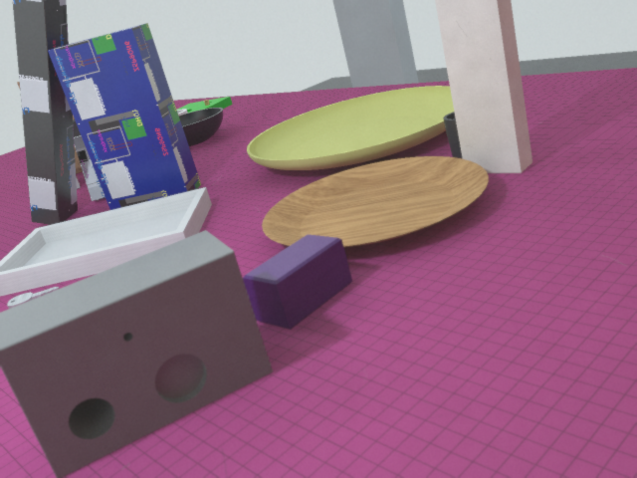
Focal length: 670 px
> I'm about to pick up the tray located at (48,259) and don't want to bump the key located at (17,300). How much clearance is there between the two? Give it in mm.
14mm
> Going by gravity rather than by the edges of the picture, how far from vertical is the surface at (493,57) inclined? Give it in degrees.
0°
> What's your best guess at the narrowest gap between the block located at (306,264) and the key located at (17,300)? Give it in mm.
208mm
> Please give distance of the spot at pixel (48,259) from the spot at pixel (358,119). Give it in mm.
370mm
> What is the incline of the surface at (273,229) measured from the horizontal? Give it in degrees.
26°
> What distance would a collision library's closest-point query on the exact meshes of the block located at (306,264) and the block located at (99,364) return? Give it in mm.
17mm
